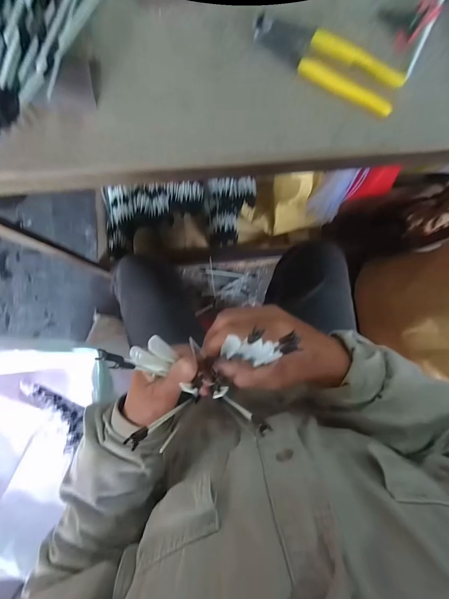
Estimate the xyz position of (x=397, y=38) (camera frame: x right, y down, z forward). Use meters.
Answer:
(0.187, -0.282, 0.307)

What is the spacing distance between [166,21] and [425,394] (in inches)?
17.93

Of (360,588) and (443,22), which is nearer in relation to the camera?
(360,588)

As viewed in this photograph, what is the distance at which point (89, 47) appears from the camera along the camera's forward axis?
28.7 centimetres

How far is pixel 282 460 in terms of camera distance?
0.698 feet

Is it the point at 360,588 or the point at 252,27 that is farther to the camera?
the point at 252,27

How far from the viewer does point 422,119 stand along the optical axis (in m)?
0.304

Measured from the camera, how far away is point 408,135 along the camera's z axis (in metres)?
0.300

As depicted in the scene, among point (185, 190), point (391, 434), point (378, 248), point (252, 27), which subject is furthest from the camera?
point (378, 248)

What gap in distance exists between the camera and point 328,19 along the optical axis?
11.79 inches

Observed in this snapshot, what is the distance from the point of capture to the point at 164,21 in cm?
29.7

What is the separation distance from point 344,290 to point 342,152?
0.314 m

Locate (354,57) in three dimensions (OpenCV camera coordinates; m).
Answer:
(0.137, -0.255, 0.300)

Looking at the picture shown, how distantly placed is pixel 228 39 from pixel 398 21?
0.607ft

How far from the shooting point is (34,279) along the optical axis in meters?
1.059

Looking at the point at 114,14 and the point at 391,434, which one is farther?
the point at 114,14

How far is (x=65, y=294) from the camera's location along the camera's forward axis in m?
1.063

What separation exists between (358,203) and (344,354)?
1.013 m

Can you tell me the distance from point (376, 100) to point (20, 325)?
1223 mm

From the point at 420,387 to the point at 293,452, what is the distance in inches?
5.81

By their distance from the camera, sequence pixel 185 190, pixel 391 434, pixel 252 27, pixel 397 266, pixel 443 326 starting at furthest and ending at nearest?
pixel 397 266
pixel 185 190
pixel 443 326
pixel 252 27
pixel 391 434

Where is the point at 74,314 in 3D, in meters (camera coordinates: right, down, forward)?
(-0.556, 0.054, 1.050)

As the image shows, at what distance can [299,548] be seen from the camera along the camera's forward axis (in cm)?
14.7
